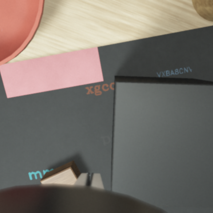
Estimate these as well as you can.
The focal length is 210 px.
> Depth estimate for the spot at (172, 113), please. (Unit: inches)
~5.8 in
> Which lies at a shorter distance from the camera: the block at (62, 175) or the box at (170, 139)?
the box
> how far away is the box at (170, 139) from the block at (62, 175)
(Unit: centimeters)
~13.6 cm
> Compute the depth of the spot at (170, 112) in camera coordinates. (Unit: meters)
~0.148 m
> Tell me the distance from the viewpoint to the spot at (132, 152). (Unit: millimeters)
~155 mm
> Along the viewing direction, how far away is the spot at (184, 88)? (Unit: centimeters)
~14.4 cm
